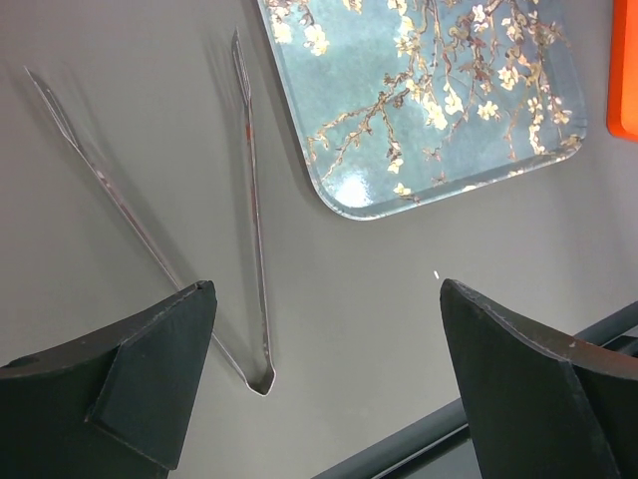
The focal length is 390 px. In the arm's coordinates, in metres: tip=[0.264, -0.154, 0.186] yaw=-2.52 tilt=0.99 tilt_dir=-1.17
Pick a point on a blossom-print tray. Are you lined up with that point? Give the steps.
Blossom-print tray: pixel (424, 102)
Spot straight below the gripper: (262, 281)
Gap right in the picture ≈ 0.144 m
Gap up in the picture ≈ 0.163 m
Picture right, in the arm's axes = (cos(yaw), sin(yaw)) = (cos(-2.52), sin(-2.52)) = (-0.813, -0.582)
Picture up, in the arm's axes = (-sin(yaw), cos(yaw)) = (0.582, -0.813)
Move = gap right · picture right + gap up · picture up = 0.144 · (-0.813, -0.582) + 0.163 · (0.582, -0.813) = (-0.022, -0.216) m
New position = tip + move = (0.264, -0.154) + (-0.022, -0.216) = (0.242, -0.370) m
Length of the move = √((-0.022)² + (-0.216)²) = 0.217 m
Lined up (within 0.02 m)? 0.217 ≥ 0.02, so no
